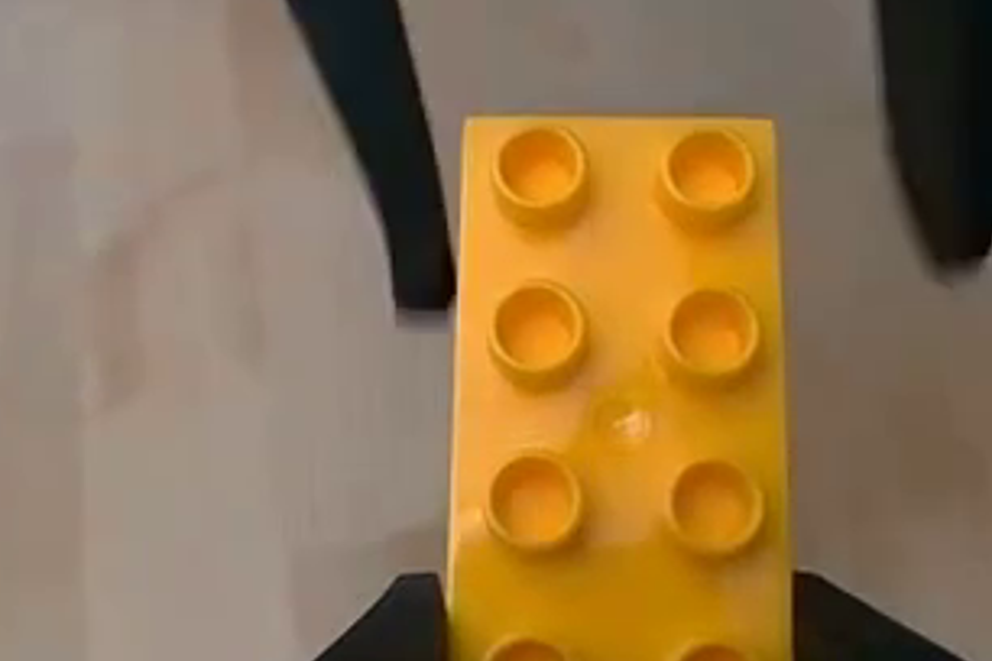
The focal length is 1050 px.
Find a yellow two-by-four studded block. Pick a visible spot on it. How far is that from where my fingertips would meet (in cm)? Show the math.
Where the fingertips would meet: pixel (592, 644), depth ≈ 11.0 cm
Yellow two-by-four studded block: pixel (617, 452), depth ≈ 9.7 cm
Ahead = object depth − fingertip depth = 9.7 − 11.0 = -1.3 cm
Right of the fingertips ≈ 0.1 cm
Down from the fingertips ≈ -2.0 cm
Straight-line distance = √(ahead² + right² + down²) = √((-1.3)² + 0.1² + (-2.0)²) = 2.4 cm
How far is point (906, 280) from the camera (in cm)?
22.7
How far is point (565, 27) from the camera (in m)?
0.277
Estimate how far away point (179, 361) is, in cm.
25.0
